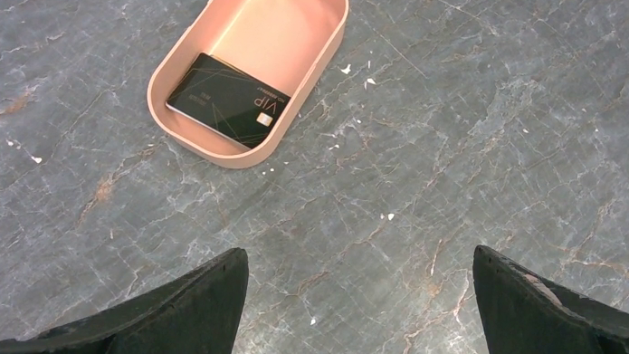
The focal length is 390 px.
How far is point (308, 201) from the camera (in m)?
0.338
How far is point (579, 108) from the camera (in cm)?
39.7
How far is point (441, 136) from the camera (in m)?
0.368
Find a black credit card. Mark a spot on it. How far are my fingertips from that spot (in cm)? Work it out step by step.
Where the fingertips would meet: pixel (358, 255), depth ≈ 14.9 cm
Black credit card: pixel (220, 97), depth ≈ 32.2 cm
Forward = object depth − fingertip depth = 32.2 − 14.9 = 17.3 cm
Right of the fingertips ≈ -11.6 cm
Down from the fingertips ≈ -10.9 cm
Total distance = √(forward² + right² + down²) = √(17.3² + (-11.6)² + (-10.9)²) = 23.5 cm
